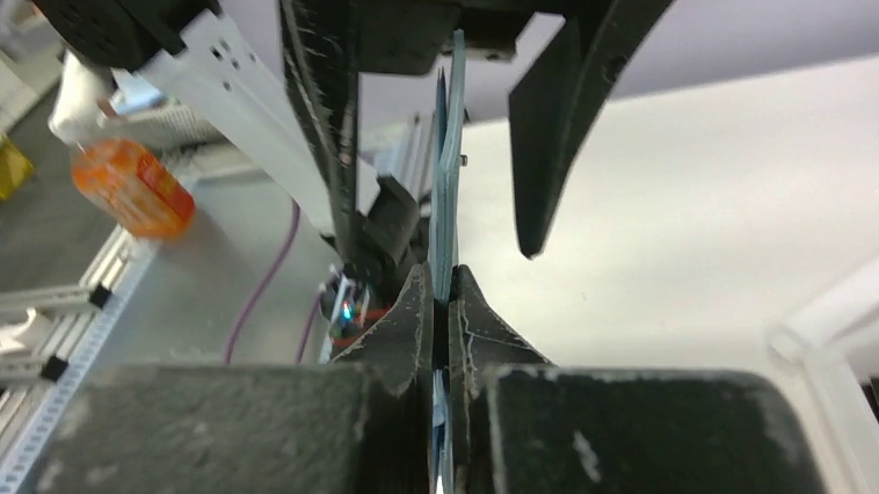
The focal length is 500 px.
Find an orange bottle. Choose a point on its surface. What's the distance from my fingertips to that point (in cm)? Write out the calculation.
Where the fingertips would meet: at (443, 274), depth ≈ 15.0 cm
Orange bottle: at (121, 178), depth ≈ 66.6 cm
Forward = object depth - fingertip depth = 66.6 - 15.0 = 51.6 cm
Right of the fingertips ≈ -43.7 cm
Down from the fingertips ≈ -7.0 cm
Distance = √(forward² + right² + down²) = √(51.6² + (-43.7)² + (-7.0)²) = 68.0 cm
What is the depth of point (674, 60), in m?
0.66
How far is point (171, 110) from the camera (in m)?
0.86
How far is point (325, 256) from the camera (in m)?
0.64
